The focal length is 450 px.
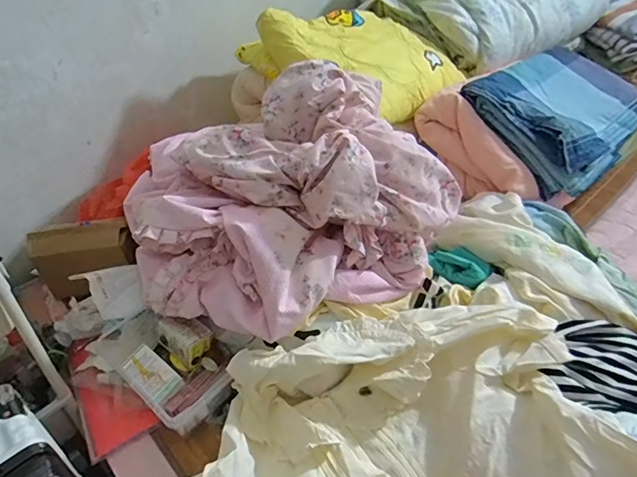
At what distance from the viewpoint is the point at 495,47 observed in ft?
3.544

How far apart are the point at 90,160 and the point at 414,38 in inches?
30.96

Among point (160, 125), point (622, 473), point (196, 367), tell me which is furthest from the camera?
point (160, 125)

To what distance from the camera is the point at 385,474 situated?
0.584 m

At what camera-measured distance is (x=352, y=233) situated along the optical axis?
0.639 m

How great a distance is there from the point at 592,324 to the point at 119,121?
3.259 ft

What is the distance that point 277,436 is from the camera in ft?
2.056

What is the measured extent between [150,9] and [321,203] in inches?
26.47

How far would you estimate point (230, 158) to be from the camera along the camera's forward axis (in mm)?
646

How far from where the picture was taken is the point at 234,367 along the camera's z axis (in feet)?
2.021

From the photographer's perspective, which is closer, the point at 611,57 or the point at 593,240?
the point at 593,240

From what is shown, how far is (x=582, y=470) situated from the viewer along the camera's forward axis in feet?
1.690

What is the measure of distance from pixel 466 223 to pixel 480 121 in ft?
0.729

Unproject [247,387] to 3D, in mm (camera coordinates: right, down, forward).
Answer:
(-102, 211, 630)

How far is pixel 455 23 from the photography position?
3.480 ft

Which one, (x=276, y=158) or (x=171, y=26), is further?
(x=171, y=26)

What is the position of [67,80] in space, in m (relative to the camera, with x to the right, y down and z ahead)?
(-0.516, -0.326, 0.883)

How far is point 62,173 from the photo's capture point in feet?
3.038

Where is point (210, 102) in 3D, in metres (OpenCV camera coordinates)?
(-0.281, -0.354, 1.147)

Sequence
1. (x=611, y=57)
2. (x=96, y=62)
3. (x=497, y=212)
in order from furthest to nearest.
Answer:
(x=611, y=57), (x=96, y=62), (x=497, y=212)

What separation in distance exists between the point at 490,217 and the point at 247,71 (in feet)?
1.883

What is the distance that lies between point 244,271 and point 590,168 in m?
0.682

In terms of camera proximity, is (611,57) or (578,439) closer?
(578,439)
